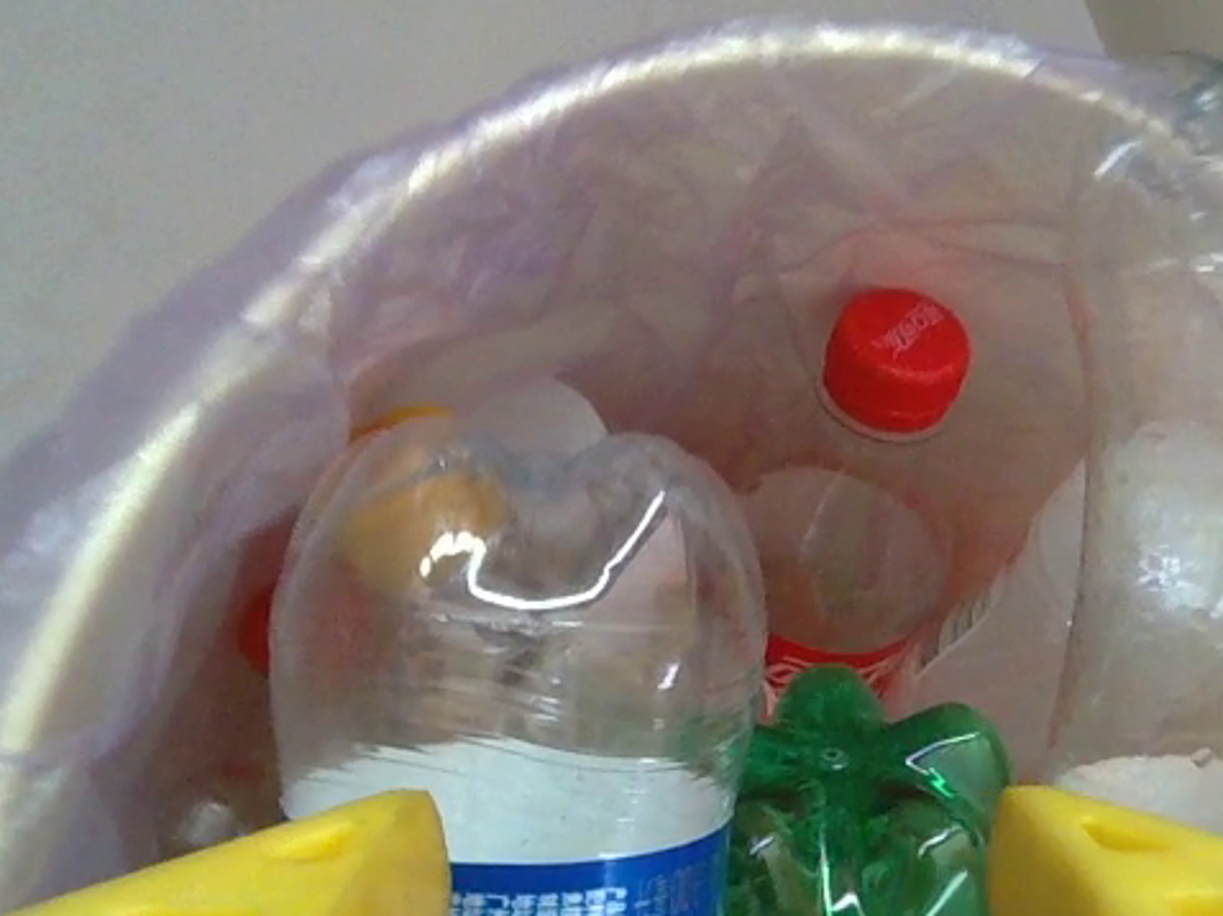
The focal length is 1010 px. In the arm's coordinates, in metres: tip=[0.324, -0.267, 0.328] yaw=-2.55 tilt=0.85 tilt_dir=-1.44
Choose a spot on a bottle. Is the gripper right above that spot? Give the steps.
Bottle: pixel (541, 666)
Where the gripper would land: (628, 830)
Error right in the image ≈ -0.010 m
Error up in the image ≈ 0.018 m
Image right, in the arm's axes = (cos(yaw), sin(yaw)) = (cos(-2.55), sin(-2.55)) = (-0.830, -0.558)
Image up, in the arm's axes = (-sin(yaw), cos(yaw)) = (0.558, -0.830)
Move = error right * image right + error up * image up = -0.010 * (-0.830, -0.558) + 0.018 * (0.558, -0.830) = (0.018, -0.009) m
Goal = tip + move = (0.324, -0.267) + (0.018, -0.009) = (0.342, -0.276) m
Distance to move = sqrt(0.018^2 + (-0.009)^2) = 0.02012 m
Lined up (within 0.02 m)? 0.02012 >= 0.02, so no
